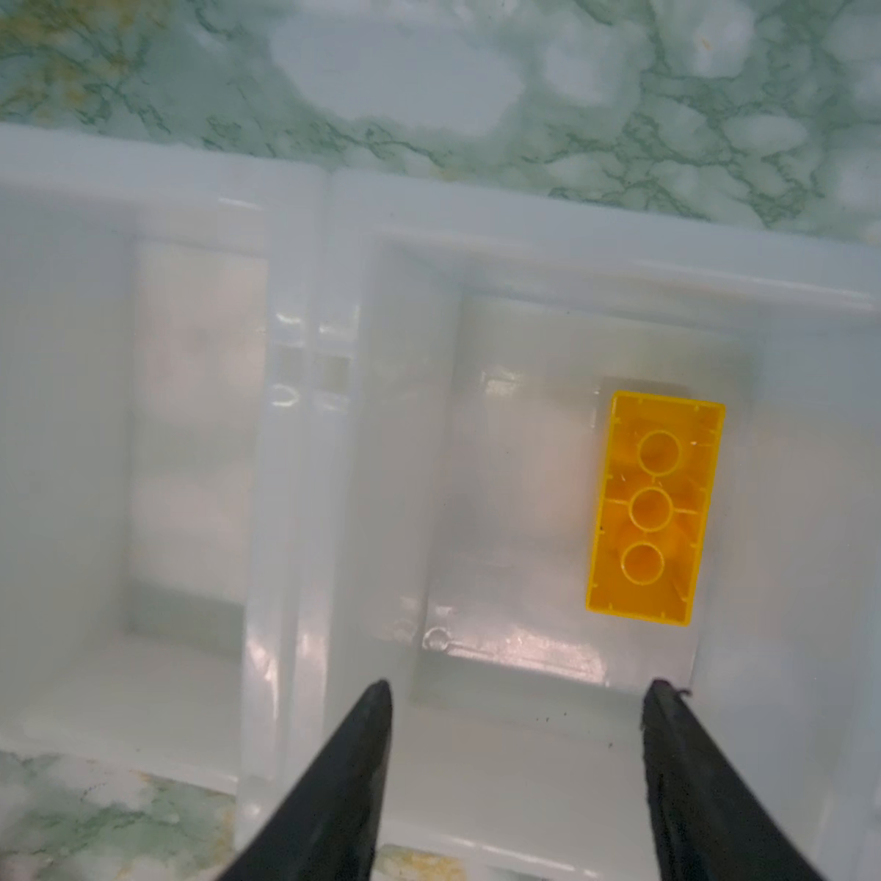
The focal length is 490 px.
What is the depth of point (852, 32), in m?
0.145
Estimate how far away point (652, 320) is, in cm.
15.8
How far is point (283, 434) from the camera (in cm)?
9.7
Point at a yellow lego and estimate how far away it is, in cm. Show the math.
Position in the image: (664, 432)
Edge pixels: (639, 618), (669, 397)
Size in pixels = sqrt((669 - 639)**2 + (618 - 397)**2) = 223 px
Physical size ~ 6.3 cm
Distance from the camera = focal length * physical size / size in pixels = 490 * 6.3 / 223 = 13.8 cm
